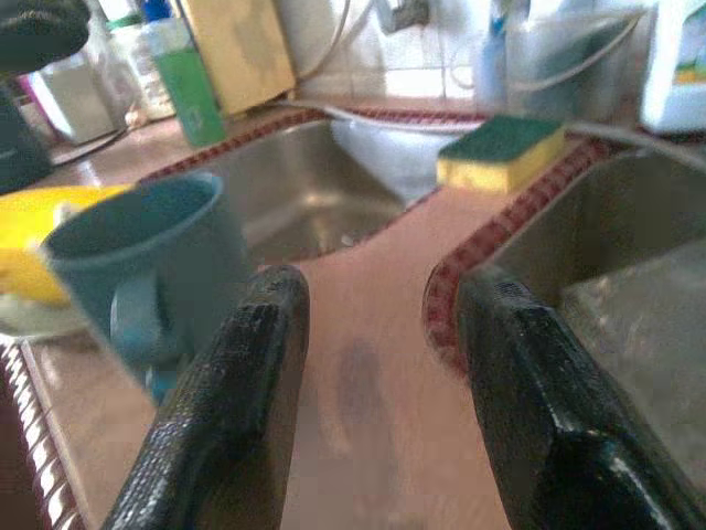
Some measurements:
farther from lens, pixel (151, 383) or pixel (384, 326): pixel (384, 326)
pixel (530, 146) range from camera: 0.35m
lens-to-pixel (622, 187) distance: 0.39m
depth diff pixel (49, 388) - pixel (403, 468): 0.09m
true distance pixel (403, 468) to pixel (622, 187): 0.34m
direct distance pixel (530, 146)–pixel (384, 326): 0.21m
